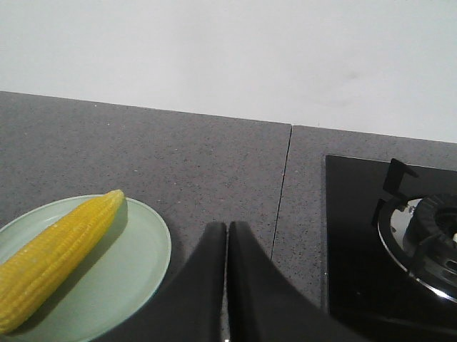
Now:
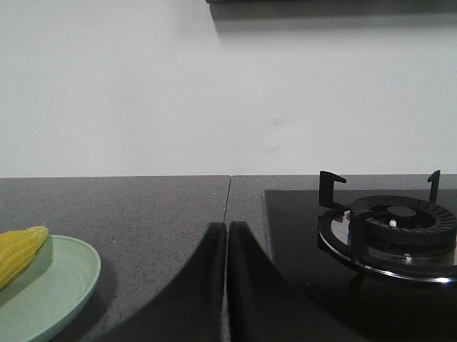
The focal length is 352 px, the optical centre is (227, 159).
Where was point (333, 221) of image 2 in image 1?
[395, 211]
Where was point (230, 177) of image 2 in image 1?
[291, 128]
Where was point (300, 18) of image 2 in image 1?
out of view
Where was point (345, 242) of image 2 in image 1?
[402, 243]
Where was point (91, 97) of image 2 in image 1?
[156, 29]
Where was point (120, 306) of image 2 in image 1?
hidden
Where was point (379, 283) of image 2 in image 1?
[428, 301]
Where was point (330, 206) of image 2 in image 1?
[395, 194]
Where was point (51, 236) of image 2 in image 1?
[126, 199]
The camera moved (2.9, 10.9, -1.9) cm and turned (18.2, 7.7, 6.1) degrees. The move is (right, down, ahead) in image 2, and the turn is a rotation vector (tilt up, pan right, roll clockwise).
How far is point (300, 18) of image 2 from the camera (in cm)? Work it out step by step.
In image 1: out of view, so can't triangulate
Depth by eye ≈ 60.8 cm
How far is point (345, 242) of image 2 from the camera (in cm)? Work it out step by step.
In image 1: (402, 243)
Lens distortion: small
With the camera's turn undone = (402, 243) rotated by (-18.2, -7.7, -6.1) degrees = (378, 346)
Disparity in y = 346 - 242 = 104 px
Pixels from centre = 346 - 159 = 187 px
Depth = (focal length * move down - pixels from centre * move ahead) / disparity = (352 * 10.9 - 187 * (-1.9)) / 104 = (3836.8 - (-355.3)) / 104 = 4192.1 / 104 = 40.3 cm
